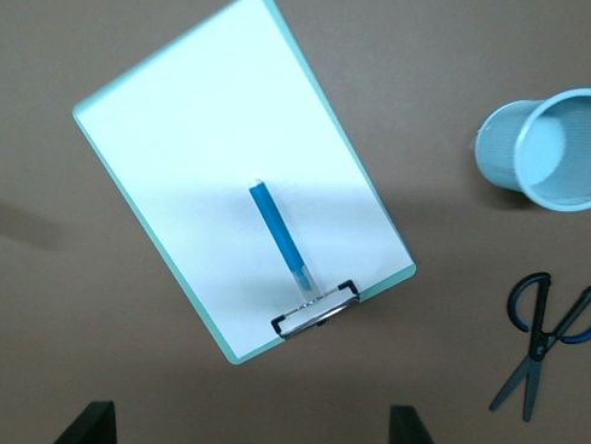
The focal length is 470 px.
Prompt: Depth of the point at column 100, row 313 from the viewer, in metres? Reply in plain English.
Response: The point at column 100, row 313 lies at roughly 0.498 m from the camera.

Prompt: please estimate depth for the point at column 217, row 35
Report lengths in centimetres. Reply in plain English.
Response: Seen from the camera, the point at column 217, row 35 lies at a depth of 44.2 cm.

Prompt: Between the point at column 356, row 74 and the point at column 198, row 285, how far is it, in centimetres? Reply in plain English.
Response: The segment joining the point at column 198, row 285 and the point at column 356, row 74 has a length of 26.1 cm.

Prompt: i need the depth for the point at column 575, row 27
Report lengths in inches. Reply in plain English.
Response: In this image, the depth of the point at column 575, row 27 is roughly 16.8 in.

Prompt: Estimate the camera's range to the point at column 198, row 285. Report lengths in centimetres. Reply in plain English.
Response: The point at column 198, row 285 lies at roughly 48.5 cm from the camera.

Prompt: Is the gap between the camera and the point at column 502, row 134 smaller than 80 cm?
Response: Yep.

